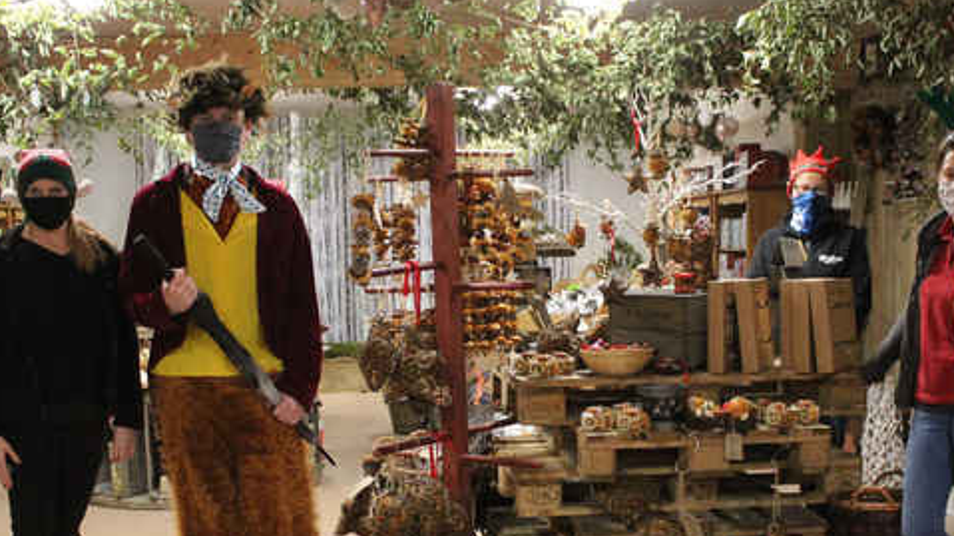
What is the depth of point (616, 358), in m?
3.879
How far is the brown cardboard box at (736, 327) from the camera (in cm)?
391.6
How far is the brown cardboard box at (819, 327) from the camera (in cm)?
392.4
